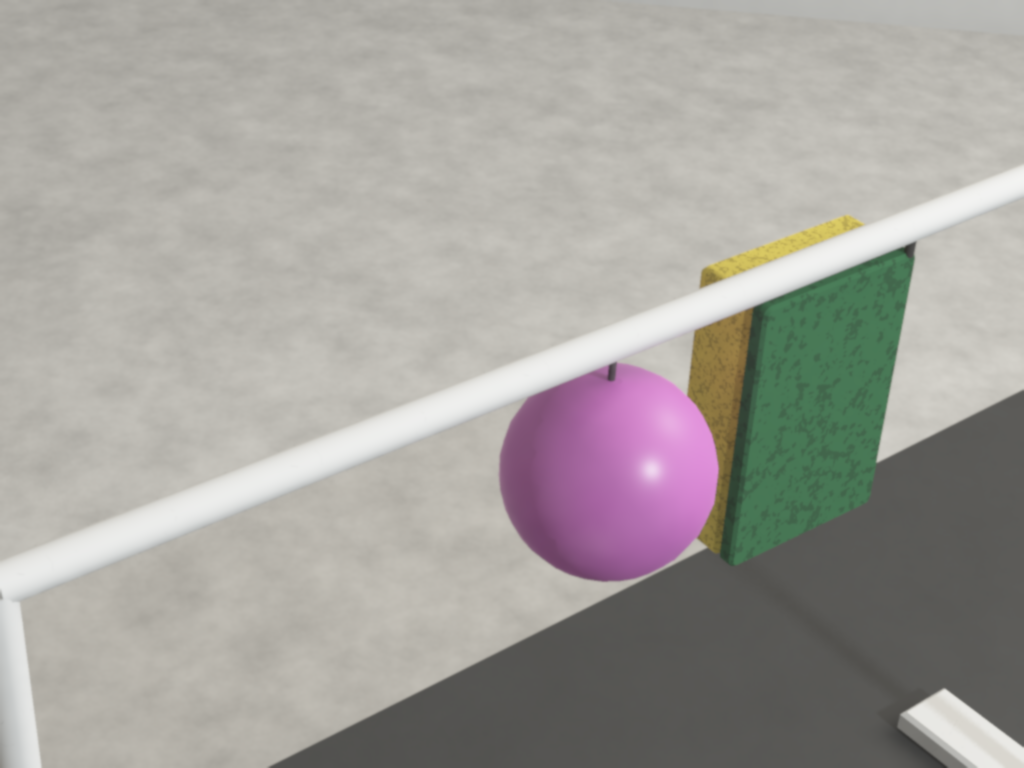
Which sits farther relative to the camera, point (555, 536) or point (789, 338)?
point (789, 338)

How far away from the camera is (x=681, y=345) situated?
7.384ft

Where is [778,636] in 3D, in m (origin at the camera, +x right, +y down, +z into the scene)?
(0.130, 0.123, 0.907)

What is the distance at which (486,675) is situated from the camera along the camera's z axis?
87.4cm

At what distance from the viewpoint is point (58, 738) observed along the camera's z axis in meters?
1.66

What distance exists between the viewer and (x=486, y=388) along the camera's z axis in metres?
0.44

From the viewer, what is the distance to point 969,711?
2.796 feet

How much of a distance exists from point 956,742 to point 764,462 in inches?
14.08

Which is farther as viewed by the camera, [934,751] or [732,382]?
[934,751]

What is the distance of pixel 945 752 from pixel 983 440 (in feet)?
0.87

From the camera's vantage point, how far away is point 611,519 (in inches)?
18.02

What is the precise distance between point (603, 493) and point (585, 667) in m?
0.44

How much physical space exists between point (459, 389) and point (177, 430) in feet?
5.46

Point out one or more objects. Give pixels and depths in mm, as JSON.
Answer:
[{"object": "ball", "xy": [608, 474], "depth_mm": 456}]

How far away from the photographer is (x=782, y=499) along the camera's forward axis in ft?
1.79

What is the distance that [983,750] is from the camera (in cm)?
83.2

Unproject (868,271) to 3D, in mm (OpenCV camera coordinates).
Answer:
(99, -31, 517)

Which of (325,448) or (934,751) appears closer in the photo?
(325,448)
